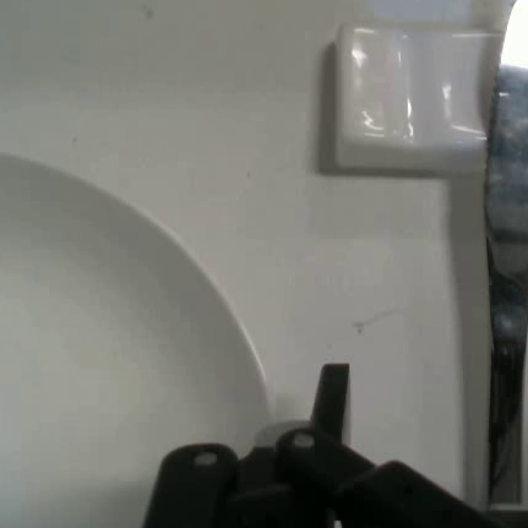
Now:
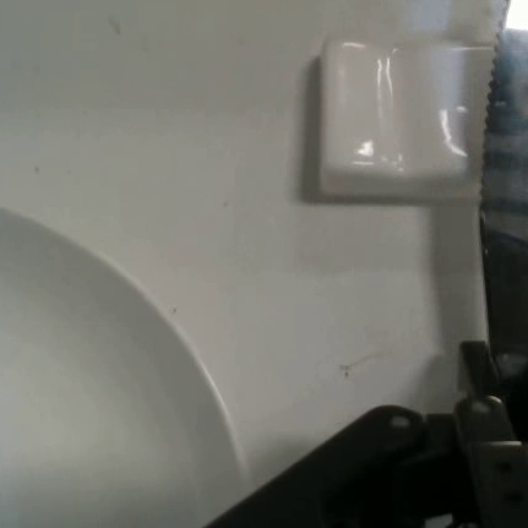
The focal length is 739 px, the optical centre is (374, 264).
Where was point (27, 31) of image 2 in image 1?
[67, 17]
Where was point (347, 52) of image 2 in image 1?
[359, 37]
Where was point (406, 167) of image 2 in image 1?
[416, 140]
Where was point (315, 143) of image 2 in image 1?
[331, 122]
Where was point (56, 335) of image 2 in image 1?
[99, 291]
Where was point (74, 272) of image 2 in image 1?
[117, 232]
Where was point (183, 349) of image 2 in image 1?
[217, 302]
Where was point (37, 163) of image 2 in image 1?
[77, 138]
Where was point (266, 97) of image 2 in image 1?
[286, 79]
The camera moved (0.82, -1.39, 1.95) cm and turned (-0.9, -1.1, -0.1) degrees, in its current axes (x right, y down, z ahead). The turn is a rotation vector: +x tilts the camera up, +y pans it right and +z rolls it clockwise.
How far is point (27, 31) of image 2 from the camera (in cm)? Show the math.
Same point in image 1: (67, 17)
Lens distortion: small
Without the rotation = (67, 17) rotated by (0.9, 1.1, 0.1) degrees = (82, 5)
Shift in x = 82 − 27 = 55 px
Pixels from centre = 82 − 374 = -292 px
Depth = (focal length × move right − pixels from centre × move ahead) / shift = (739 × 0.82 − (-292) × 1.95) / 55 = (605.98 − (-569.4)) / 55 = 1175.38 / 55 = 21.4 cm
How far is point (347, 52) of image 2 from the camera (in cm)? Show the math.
Same point in image 1: (359, 37)
Lens distortion: small
Without the rotation = (359, 37) rotated by (0.9, 1.1, 0.1) degrees = (374, 24)
Shift in y = 24 − 52 = -28 px
Pixels from centre = 24 − 264 = -240 px
Depth = (focal length × move down − pixels from centre × move ahead) / shift = (739 × (-1.39) − (-240) × 1.95) / (-28) = (-1027.21 − (-468)) / (-28) = -559.21 / (-28) = 20.0 cm
